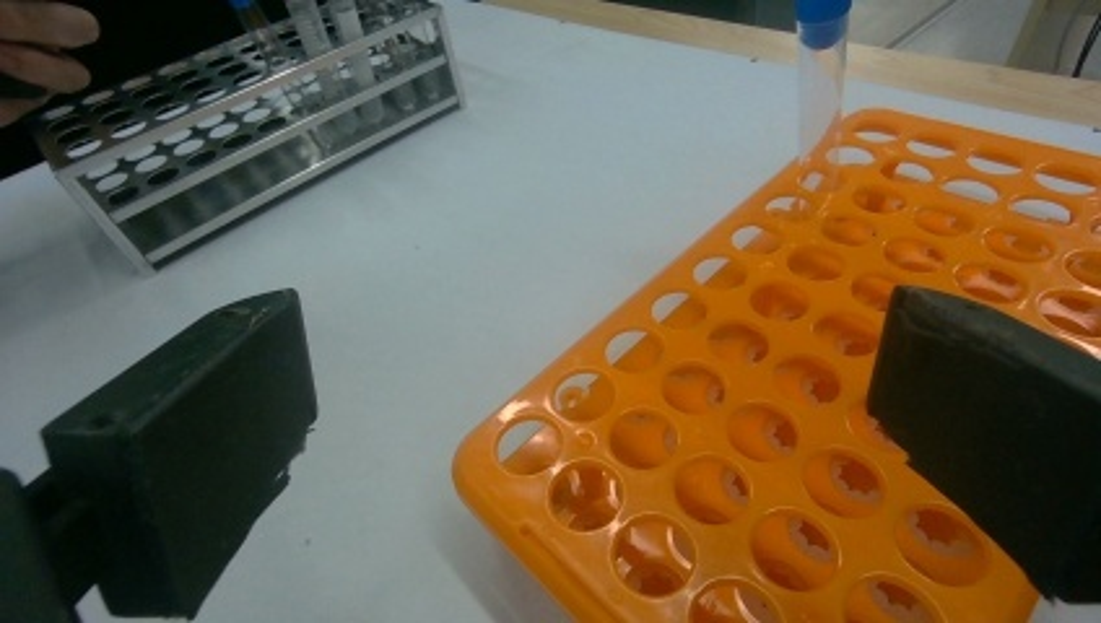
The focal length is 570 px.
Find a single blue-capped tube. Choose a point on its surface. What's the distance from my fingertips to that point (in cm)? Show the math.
Where the fingertips would meet: pixel (594, 344), depth ≈ 11.2 cm
Single blue-capped tube: pixel (821, 71), depth ≈ 18.2 cm
Forward = object depth - fingertip depth = 18.2 - 11.2 = 7.0 cm
Right of the fingertips ≈ 7.9 cm
Down from the fingertips ≈ -8.4 cm
Straight-line distance = √(forward² + right² + down²) = √(7.0² + 7.9² + (-8.4)²) = 13.5 cm
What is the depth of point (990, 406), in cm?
6.6
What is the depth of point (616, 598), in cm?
12.7
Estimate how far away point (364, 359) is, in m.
0.260
